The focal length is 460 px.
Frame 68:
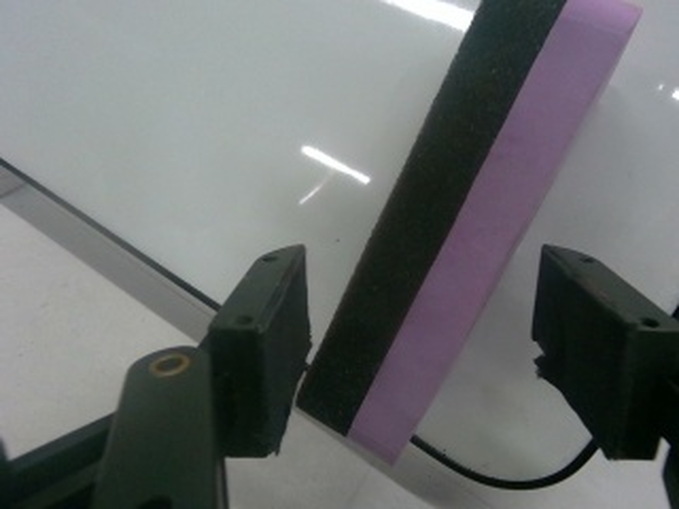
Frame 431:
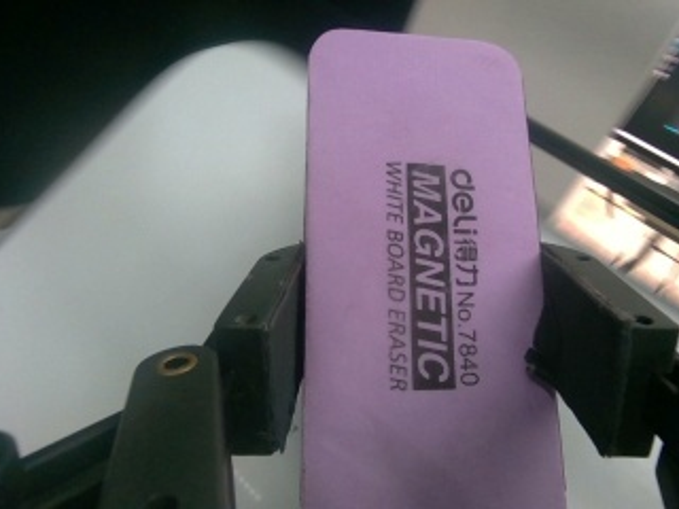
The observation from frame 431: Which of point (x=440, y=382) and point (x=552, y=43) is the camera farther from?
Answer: Point (x=552, y=43)
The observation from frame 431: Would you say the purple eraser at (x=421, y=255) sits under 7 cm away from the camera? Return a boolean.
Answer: False
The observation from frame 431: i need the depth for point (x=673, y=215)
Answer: 85.9 cm
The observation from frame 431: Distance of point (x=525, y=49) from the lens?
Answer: 138.1 cm
